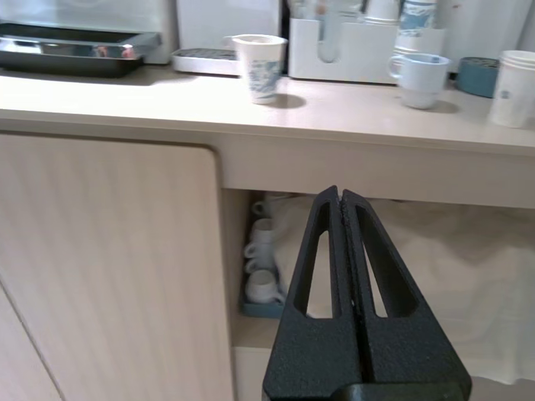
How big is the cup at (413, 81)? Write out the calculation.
Physical span ≈ 7.5 cm
Edges: (397, 81), (445, 81)
Span in pixels = 445 - 397 = 48 px
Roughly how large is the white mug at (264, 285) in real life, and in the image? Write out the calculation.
Physical span ≈ 7.3 cm
Edges: (264, 269), (264, 302)
Span in pixels = 302 - 269 = 33 px
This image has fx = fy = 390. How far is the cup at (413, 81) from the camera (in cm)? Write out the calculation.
Distance from the camera = focal length * physical span / span in pixels = 390 * 7.5 / 48 = 60.9 cm
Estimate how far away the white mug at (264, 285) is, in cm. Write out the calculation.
Distance from the camera = focal length * physical span / span in pixels = 390 * 7.3 / 33 = 86.3 cm
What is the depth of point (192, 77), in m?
0.692
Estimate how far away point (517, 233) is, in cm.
82.8
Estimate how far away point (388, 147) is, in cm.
54.3
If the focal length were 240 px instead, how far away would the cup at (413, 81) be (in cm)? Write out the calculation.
Distance from the camera = focal length * physical span / span in pixels = 240 * 7.5 / 48 = 37.5 cm
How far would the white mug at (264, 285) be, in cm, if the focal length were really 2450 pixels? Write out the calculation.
Distance from the camera = focal length * physical span / span in pixels = 2450 * 7.3 / 33 = 542.0 cm
